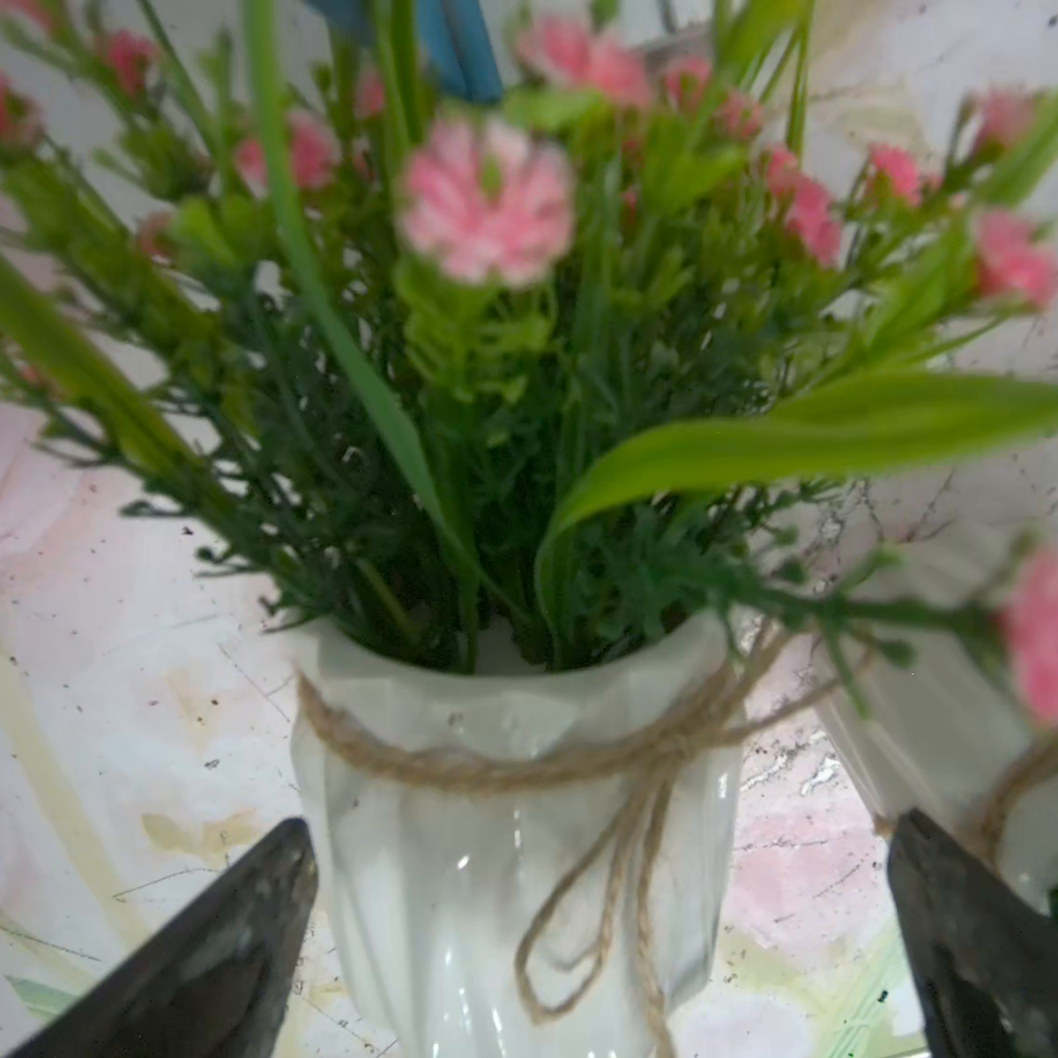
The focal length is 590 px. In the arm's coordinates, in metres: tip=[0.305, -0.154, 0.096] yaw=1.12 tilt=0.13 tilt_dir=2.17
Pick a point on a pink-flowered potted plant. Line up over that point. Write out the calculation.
Pink-flowered potted plant: at (499, 825)
Spot straight below the gripper: (586, 601)
Offset right in the image ≈ -0.015 m
Offset up in the image ≈ 0.012 m (measured in the arm's xy plane; from this camera angle, the point appears below the landing spot)
Image right, in the arm's axes = (cos(yaw), sin(yaw)) = (cos(1.12), sin(1.12)) = (0.436, 0.900)
Image up, in the arm's axes = (-sin(yaw), cos(yaw)) = (-0.900, 0.436)
Move = offset right × image right + offset up × image up = -0.015 × (0.436, 0.900) + 0.012 × (-0.900, 0.436) = (-0.017, -0.008) m
New position = tip + move = (0.305, -0.154) + (-0.017, -0.008) = (0.288, -0.162) m
Length of the move = √((-0.017)² + (-0.008)²) = 0.019 m
Lined up to begin with (within 0.02 m)? 0.019 < 0.02, so yes
